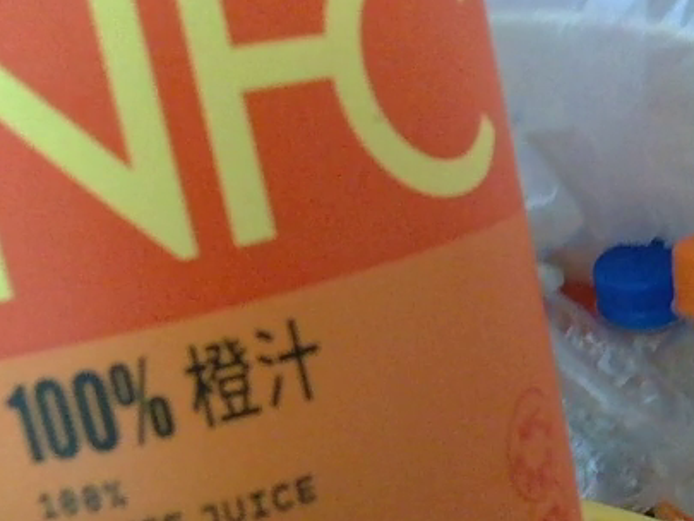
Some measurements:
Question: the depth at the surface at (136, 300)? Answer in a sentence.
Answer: The surface at (136, 300) sits 1.9 inches from the camera.

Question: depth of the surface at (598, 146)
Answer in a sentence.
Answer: The camera sees the surface at (598, 146) at a depth of 7.7 inches.

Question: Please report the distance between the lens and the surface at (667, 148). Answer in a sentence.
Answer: Seen from the camera, the surface at (667, 148) lies at a depth of 7.1 inches.

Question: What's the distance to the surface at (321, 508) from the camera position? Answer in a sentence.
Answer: The surface at (321, 508) is at a depth of 2.0 inches.

